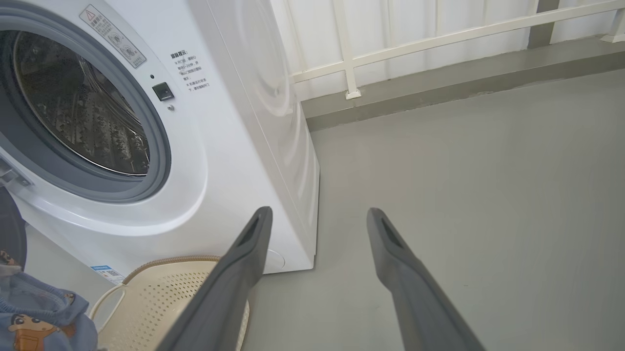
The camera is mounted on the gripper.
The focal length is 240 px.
the spot at (292, 128) depth from viewpoint (cm): 53
the spot at (509, 143) camera range (cm): 65
the spot at (506, 81) distance from viewpoint (cm): 86
the spot at (298, 207) depth (from camera) (cm): 48
nearer to lens (the spot at (460, 105) / the spot at (380, 309)): spot at (380, 309)
the spot at (453, 250) depth (from camera) (cm): 46
range the spot at (509, 143) to the spot at (292, 128) (cm): 60
measured distance the spot at (298, 207) to the spot at (380, 309) (cm): 23
